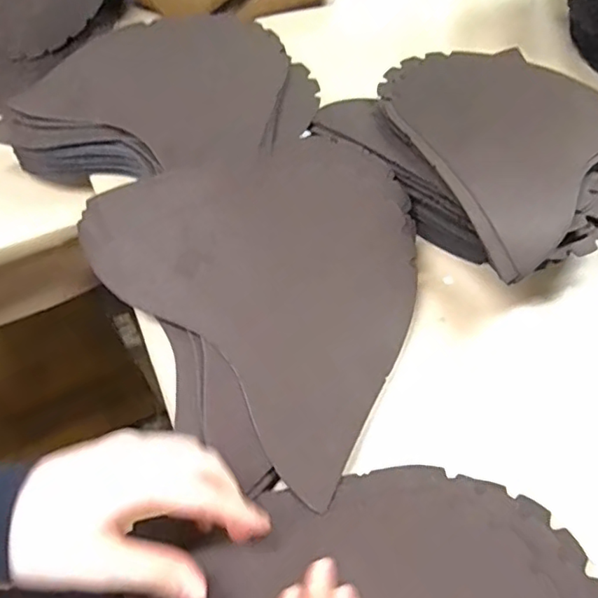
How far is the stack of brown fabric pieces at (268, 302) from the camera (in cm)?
44.6
